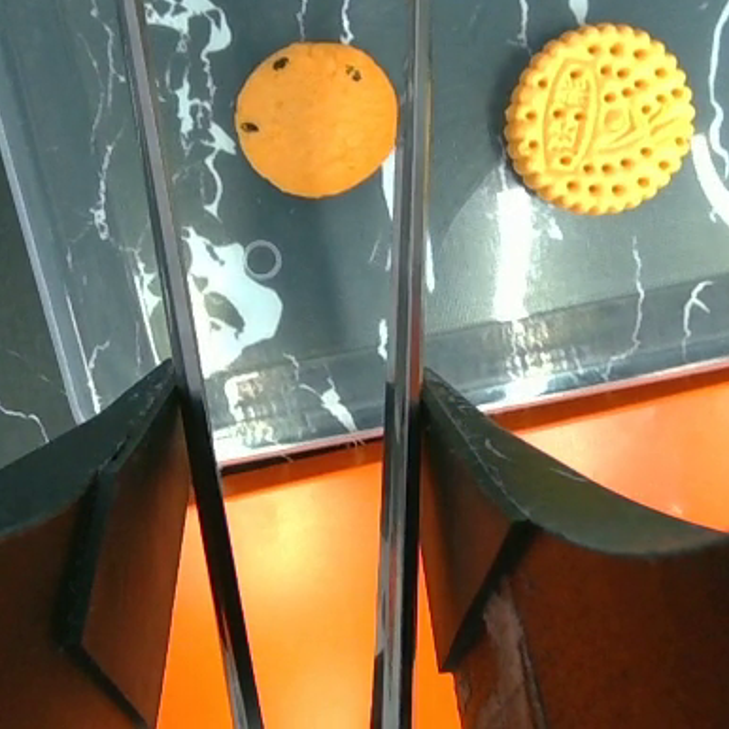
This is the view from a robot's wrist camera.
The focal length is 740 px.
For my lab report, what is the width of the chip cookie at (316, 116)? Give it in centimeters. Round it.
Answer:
4 centimeters
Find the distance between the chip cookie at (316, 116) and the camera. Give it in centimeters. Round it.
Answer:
20 centimeters
